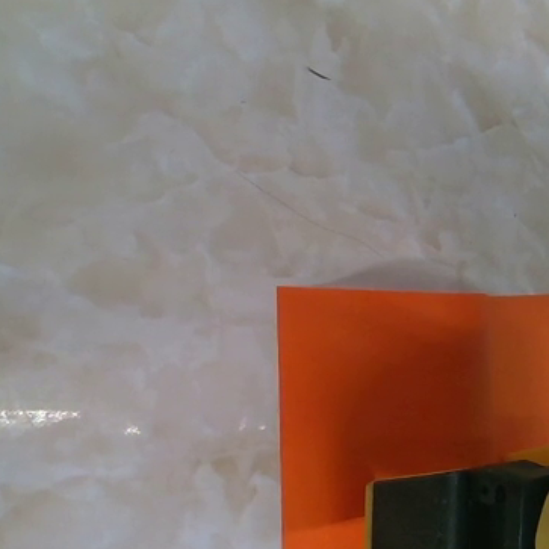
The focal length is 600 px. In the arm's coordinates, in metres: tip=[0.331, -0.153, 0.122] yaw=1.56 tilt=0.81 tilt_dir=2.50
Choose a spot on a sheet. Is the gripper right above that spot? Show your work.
Sheet: at (400, 381)
Spot straight below the gripper: (59, 455)
Gap right in the picture ≈ 0.141 m
Gap up in the picture ≈ 0.026 m
Picture right, in the arm's axes = (cos(yaw), sin(yaw)) = (cos(1.56), sin(1.56)) = (0.011, 1.000)
Picture up, in the arm's axes = (-sin(yaw), cos(yaw)) = (-1.000, 0.011)
Move = gap right * picture right + gap up * picture up = 0.141 * (0.011, 1.000) + 0.026 * (-1.000, 0.011) = (-0.024, 0.141) m
Goal = tip + move = (0.331, -0.153) + (-0.024, 0.141) = (0.307, -0.012) m
Length of the move = sqrt((-0.024)^2 + 0.141^2) = 0.143 m
Lined up (within 0.02 m)? 0.143 >= 0.02, so no
